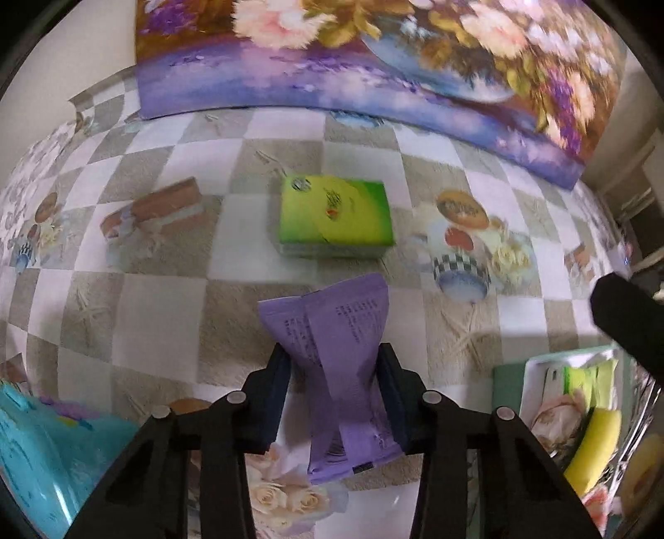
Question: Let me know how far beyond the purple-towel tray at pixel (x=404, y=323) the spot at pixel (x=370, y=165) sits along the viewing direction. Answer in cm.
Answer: I can't tell, because I don't see any purple-towel tray.

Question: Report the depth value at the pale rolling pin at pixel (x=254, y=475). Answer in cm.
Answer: I'd need a view that shows the pale rolling pin, and this one doesn't.

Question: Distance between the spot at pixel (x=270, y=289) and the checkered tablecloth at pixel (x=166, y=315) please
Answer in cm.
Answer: 6.8 cm

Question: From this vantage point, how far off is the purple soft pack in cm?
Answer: 10.4 cm

